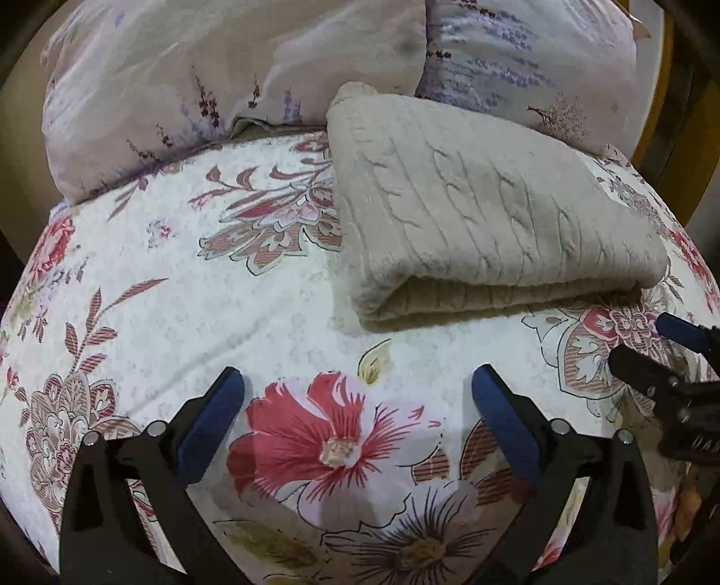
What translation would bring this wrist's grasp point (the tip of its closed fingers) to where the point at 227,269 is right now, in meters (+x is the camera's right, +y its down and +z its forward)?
(-0.075, -0.050, 0.017)

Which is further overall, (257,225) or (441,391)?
(257,225)

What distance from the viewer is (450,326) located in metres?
0.128

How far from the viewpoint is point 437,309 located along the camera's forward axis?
12.1 cm

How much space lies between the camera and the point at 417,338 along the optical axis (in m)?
0.125

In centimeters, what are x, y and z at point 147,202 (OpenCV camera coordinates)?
(-20.1, -8.9, 19.5)

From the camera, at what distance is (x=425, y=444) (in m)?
0.098

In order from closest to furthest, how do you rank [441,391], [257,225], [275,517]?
[275,517]
[441,391]
[257,225]

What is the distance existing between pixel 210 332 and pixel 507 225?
0.495ft

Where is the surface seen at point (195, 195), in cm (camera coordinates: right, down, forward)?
(-13.6, -8.4, 19.1)

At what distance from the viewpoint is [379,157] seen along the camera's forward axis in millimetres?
122

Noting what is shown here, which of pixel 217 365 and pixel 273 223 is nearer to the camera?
pixel 217 365

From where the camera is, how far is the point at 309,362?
0.118m

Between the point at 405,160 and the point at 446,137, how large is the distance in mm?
37

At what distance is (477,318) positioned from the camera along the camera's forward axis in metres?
0.130

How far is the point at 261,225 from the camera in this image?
0.553 feet

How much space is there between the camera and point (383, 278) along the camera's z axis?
0.101 metres

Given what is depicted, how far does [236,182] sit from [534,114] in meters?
0.358

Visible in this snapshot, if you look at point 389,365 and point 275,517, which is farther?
point 389,365

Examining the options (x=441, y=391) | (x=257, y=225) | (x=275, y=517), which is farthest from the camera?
(x=257, y=225)

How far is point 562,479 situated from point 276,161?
0.265 m

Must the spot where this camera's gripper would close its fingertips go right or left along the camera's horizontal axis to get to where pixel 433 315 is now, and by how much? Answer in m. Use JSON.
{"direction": "right", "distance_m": 0.037}

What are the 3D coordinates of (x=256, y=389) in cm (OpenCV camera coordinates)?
(-4.4, 4.1, 11.0)

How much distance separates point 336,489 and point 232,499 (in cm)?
4.4

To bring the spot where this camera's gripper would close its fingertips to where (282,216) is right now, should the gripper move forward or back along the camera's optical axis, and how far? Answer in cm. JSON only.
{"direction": "forward", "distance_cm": 4.2}

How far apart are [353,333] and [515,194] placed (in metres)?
0.103

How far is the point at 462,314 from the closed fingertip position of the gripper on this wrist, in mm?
58
